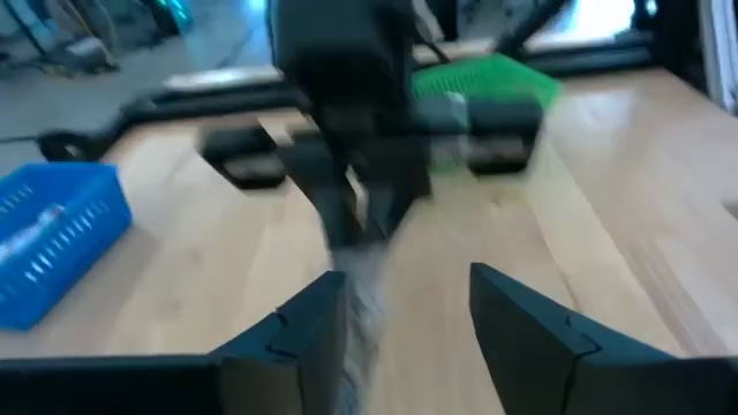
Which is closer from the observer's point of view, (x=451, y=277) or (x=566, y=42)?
(x=451, y=277)

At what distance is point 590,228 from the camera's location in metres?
0.292

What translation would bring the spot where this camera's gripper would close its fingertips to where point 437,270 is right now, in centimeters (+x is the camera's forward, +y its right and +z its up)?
(17.0, 3.9, -2.4)

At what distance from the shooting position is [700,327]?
0.223m

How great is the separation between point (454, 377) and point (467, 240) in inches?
4.45

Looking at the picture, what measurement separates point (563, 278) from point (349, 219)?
16.8cm

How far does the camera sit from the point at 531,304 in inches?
3.06

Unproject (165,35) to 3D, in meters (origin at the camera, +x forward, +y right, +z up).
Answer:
(4.115, -2.300, 1.972)

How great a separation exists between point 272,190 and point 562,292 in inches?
8.19

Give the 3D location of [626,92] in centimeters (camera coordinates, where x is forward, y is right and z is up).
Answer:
(44.7, 30.8, 14.5)

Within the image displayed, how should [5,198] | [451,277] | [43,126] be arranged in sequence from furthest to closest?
1. [43,126]
2. [5,198]
3. [451,277]

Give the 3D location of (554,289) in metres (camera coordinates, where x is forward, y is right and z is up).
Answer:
(0.254, 0.125, -0.053)

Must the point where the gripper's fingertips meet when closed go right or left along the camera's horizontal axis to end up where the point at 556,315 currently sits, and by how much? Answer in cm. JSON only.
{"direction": "right", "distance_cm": 2.6}

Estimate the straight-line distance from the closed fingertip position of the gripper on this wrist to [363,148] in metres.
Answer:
0.092

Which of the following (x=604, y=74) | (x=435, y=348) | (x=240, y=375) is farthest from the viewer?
(x=604, y=74)

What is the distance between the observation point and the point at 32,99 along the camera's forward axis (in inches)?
123.66

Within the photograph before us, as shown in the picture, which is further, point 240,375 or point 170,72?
point 170,72

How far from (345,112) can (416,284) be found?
0.466 feet

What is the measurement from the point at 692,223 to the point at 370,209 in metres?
0.266

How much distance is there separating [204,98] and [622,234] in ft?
1.781

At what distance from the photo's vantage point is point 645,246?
0.273 metres

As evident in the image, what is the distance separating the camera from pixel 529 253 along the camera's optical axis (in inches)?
11.07

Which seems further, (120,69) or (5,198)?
(120,69)

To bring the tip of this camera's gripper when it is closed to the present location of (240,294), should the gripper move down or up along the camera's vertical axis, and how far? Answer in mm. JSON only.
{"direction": "down", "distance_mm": 44}

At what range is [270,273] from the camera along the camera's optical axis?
29.8cm

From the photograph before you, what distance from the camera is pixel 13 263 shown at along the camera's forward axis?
10.37 inches

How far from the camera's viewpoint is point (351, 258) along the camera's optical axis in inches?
7.03
